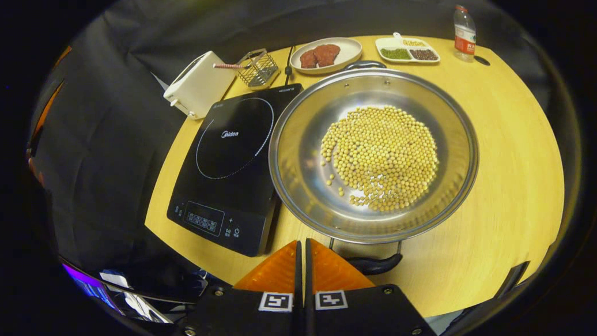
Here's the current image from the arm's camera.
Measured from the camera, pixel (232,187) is 29.4 centimeters away.
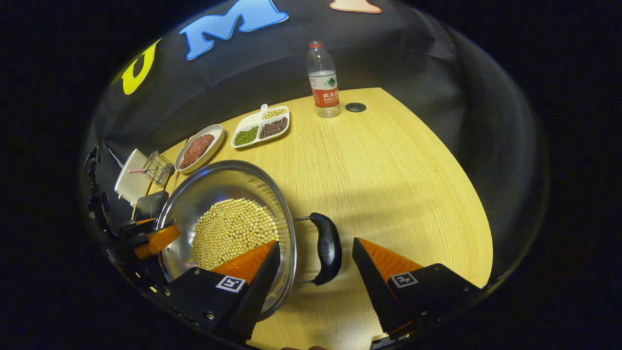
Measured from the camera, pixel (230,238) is 20.2 centimeters away.
